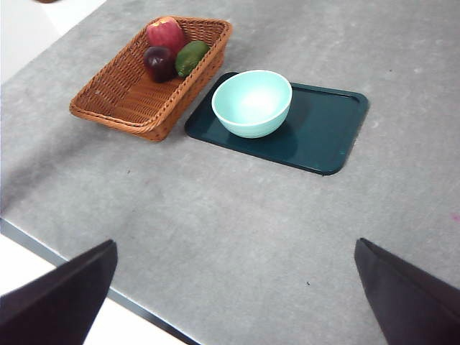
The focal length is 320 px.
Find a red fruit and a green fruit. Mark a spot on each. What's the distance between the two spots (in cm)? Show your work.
Red fruit: pixel (166, 32), depth ~ 61.0 cm
Green fruit: pixel (190, 57), depth ~ 57.4 cm
Gap in the image plane ~ 7.7 cm
Depth gap = 61.0 - 57.4 = 3.6 cm
Straight-line distance = sqrt(gap in the image plane**2 + depth gap**2) = sqrt(7.7**2 + 3.6**2) = 8.5 cm
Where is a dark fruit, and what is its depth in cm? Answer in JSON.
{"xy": [159, 62], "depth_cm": 57.9}
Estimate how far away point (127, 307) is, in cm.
39.0
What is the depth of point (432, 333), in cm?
8.1
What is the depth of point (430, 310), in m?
0.081
